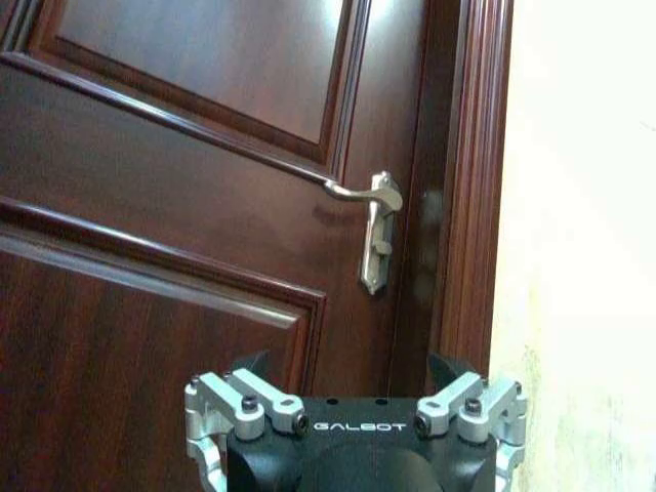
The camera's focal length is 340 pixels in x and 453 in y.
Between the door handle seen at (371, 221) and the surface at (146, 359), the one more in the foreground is the surface at (146, 359).
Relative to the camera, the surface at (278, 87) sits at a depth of 19.8 inches.
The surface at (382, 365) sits 19.7 inches from the camera.
